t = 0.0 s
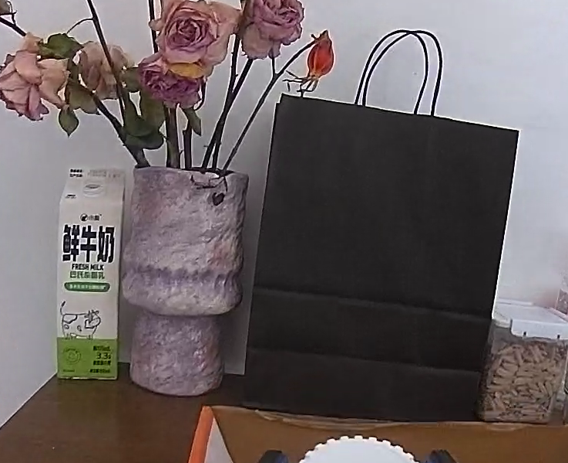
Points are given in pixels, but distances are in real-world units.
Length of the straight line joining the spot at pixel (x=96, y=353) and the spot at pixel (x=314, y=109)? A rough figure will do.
353 mm
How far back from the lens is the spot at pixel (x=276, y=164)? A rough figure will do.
580 mm
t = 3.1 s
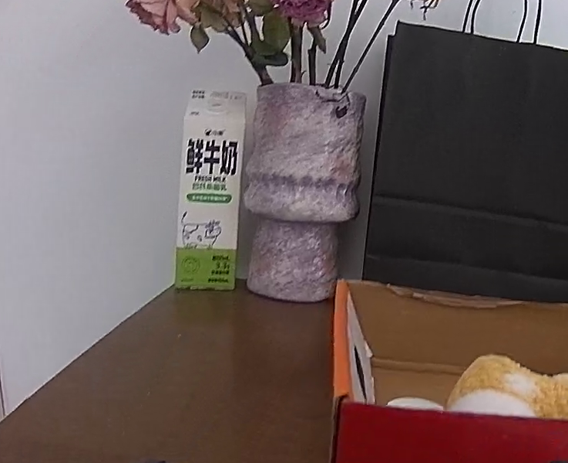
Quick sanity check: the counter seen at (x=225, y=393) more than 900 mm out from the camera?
no
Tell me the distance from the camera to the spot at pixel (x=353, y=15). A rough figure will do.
567 mm
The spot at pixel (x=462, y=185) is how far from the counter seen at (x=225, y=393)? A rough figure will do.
351 mm
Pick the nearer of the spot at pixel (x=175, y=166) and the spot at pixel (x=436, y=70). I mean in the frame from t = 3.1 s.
the spot at pixel (x=436, y=70)
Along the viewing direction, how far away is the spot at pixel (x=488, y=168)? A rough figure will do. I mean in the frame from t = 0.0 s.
562 mm
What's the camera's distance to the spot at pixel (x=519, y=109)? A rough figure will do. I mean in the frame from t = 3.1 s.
583 mm
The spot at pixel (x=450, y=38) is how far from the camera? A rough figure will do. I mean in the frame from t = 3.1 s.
596 mm
